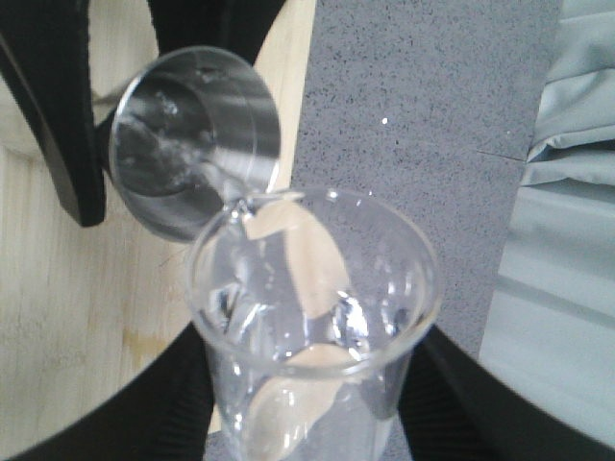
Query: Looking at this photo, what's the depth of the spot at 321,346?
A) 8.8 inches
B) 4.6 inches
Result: B
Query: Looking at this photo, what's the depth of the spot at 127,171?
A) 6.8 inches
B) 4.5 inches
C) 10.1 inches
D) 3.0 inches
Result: B
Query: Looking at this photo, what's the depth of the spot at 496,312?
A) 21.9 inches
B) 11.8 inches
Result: A
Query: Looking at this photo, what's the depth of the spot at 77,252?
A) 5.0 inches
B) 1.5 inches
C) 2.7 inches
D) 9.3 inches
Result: D
